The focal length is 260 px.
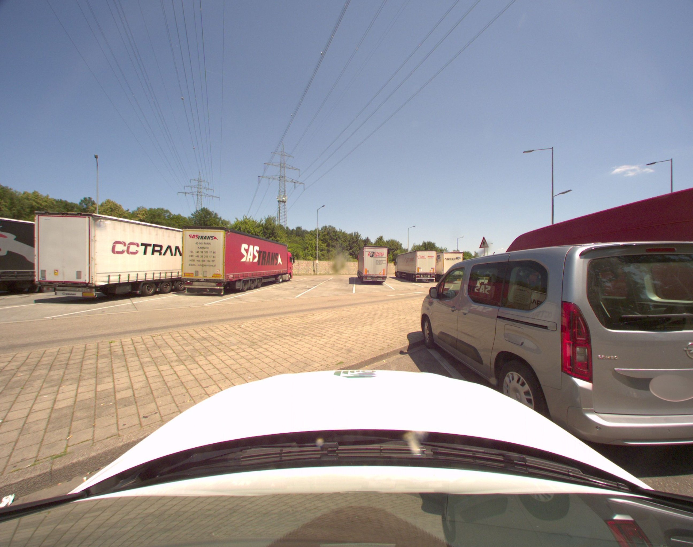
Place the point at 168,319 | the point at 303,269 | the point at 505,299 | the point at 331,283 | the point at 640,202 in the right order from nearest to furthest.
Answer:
the point at 505,299
the point at 640,202
the point at 168,319
the point at 331,283
the point at 303,269

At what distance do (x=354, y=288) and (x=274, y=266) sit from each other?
25.6 ft

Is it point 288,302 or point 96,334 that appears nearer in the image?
point 96,334

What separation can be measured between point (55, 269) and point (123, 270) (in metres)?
2.29

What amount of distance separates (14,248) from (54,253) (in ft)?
16.5

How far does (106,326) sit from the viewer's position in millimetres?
7385

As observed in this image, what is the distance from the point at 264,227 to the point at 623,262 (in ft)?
153

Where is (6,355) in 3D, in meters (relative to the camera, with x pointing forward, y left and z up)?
(4.26, 5.67, -1.35)

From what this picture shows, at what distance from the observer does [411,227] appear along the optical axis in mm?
68500

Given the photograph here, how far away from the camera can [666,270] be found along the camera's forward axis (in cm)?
237

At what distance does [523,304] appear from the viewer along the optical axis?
98.2 inches

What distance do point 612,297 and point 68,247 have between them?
56.9 feet

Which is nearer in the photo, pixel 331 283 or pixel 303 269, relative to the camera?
pixel 331 283

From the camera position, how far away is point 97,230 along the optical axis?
11605 mm

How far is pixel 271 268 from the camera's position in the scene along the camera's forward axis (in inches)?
917

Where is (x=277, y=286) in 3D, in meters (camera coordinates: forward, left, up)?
(23.32, 6.64, -1.25)

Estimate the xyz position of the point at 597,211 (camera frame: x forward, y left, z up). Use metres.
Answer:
(4.43, -4.19, 1.03)

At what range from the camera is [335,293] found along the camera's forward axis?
18.5 m

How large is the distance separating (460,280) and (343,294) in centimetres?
1415

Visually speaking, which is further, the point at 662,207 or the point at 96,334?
the point at 96,334

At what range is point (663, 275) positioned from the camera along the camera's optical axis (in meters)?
2.01

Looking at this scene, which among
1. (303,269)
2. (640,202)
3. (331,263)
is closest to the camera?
(640,202)

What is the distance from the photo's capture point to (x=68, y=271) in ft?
37.6
